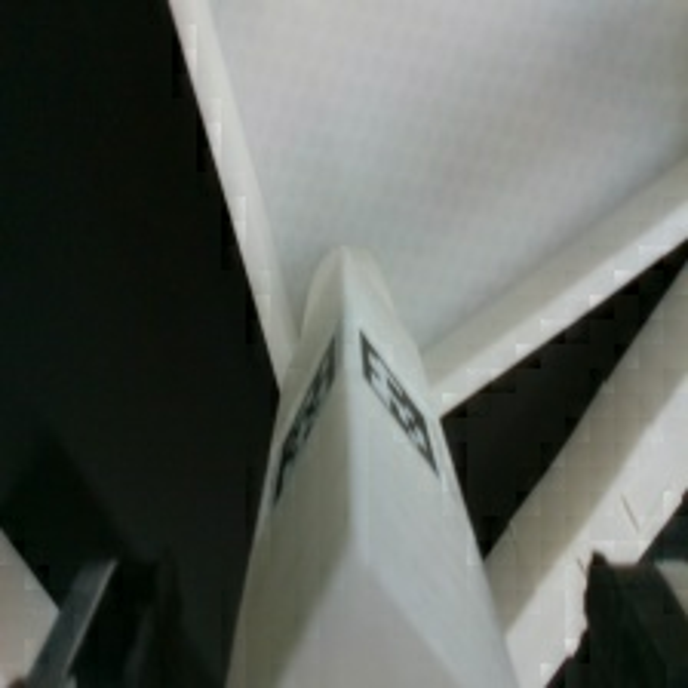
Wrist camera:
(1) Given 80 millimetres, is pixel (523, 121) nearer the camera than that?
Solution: nope
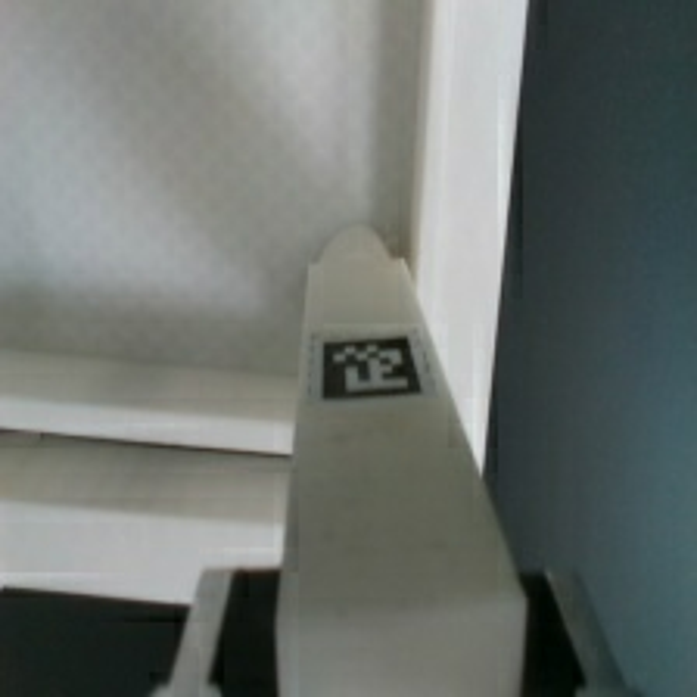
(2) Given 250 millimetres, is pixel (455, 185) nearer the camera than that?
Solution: yep
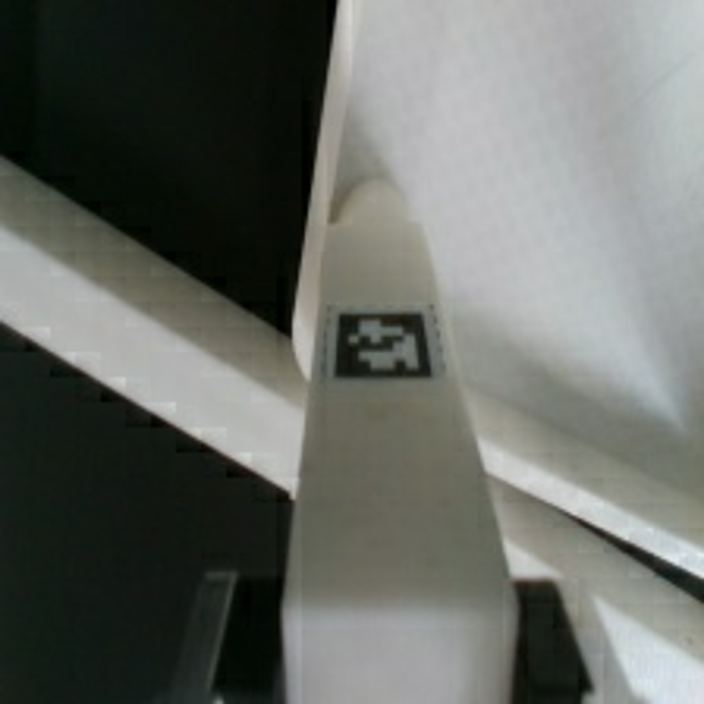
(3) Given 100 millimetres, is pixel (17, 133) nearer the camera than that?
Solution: nope
